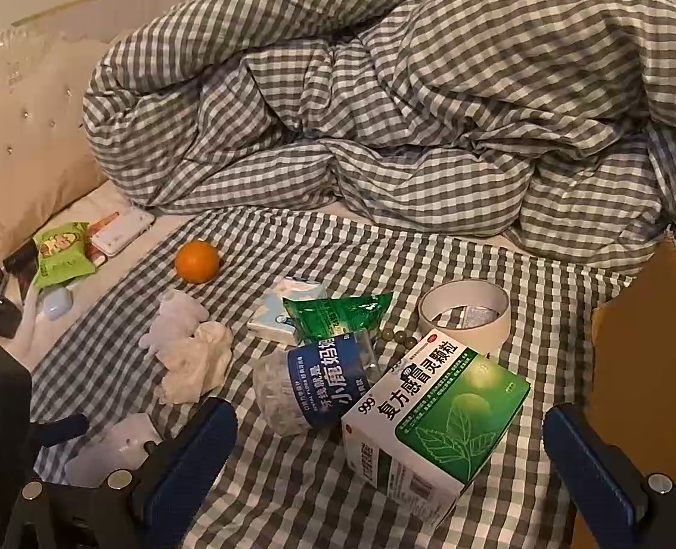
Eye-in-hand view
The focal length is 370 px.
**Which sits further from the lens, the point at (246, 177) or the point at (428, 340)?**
point at (246, 177)

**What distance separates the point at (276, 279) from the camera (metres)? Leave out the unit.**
0.417

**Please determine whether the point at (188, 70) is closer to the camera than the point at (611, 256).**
Nope.

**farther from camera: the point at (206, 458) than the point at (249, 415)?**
Nope.

